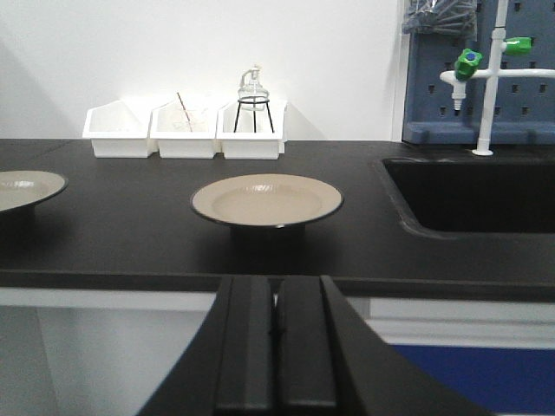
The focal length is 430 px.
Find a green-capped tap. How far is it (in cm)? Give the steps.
Pixel: (466, 64)
Edge pixels: (457, 60), (475, 69)
Size in pixels = sqrt((475 - 457)^2 + (69 - 60)^2) = 20 px
Physical size: about 3.7 cm
Depth = focal length * physical size / size in pixels = 430 * 3.7 / 20 = 79.5 cm
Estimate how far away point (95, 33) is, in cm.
115.8
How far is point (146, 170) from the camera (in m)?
0.937
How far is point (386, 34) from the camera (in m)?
1.103
